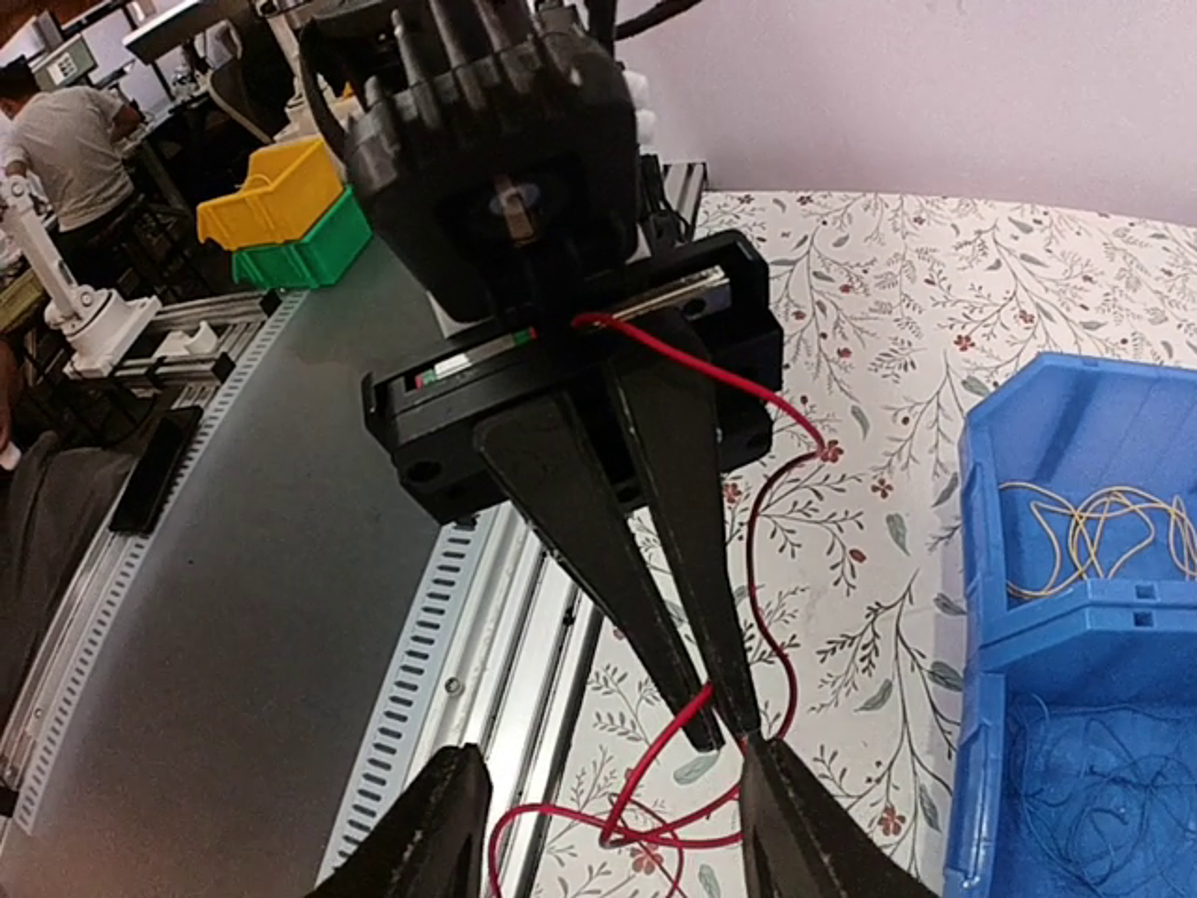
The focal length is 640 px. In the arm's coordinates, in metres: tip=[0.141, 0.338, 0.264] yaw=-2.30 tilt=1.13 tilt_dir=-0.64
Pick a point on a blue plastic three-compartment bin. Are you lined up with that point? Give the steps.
Blue plastic three-compartment bin: at (1074, 803)
Going straight down, the gripper lands at: (706, 844)
Offset right in the picture ≈ 0.207 m
Offset up in the picture ≈ -0.022 m, after correcting for the viewing angle (in raw pixels, the point is above the landing spot)
Picture right, in the arm's axes = (cos(yaw), sin(yaw)) = (cos(-2.30), sin(-2.30)) = (-0.666, -0.746)
Picture up, in the arm's axes = (-sin(yaw), cos(yaw)) = (0.746, -0.666)
Move = offset right * picture right + offset up * picture up = 0.207 * (-0.666, -0.746) + (-0.022) * (0.746, -0.666) = (-0.154, -0.140) m
Goal = tip + move = (0.141, 0.338) + (-0.154, -0.140) = (-0.013, 0.198) m
Distance to move = sqrt((-0.154)^2 + (-0.140)^2) = 0.208 m
Lined up (within 0.02 m)? 0.208 >= 0.02, so no
